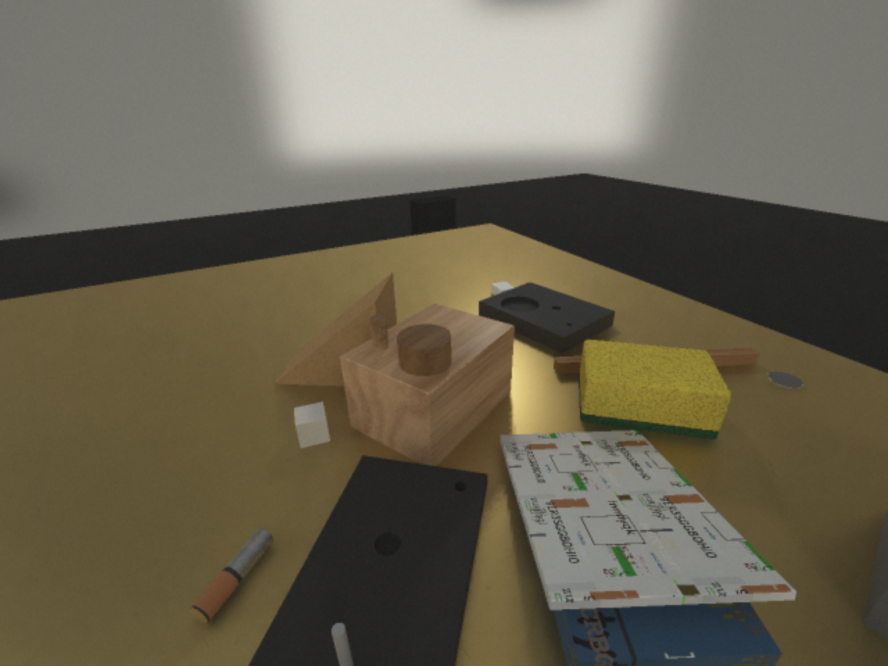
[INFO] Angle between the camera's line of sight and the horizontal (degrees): 28
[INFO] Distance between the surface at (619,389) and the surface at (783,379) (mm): 167
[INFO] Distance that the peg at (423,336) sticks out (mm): 19
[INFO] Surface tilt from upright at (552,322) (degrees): 90
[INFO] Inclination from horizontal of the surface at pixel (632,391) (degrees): 88
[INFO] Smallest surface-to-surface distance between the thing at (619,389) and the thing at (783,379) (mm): 67
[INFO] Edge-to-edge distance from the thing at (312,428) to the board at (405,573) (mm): 35
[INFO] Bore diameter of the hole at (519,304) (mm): 41
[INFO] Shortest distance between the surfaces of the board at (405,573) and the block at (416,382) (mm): 3
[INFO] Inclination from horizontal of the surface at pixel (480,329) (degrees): 0
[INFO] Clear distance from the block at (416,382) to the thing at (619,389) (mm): 53
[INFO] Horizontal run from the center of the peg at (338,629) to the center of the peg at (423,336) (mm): 151
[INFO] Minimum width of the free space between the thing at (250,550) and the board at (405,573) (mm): 24
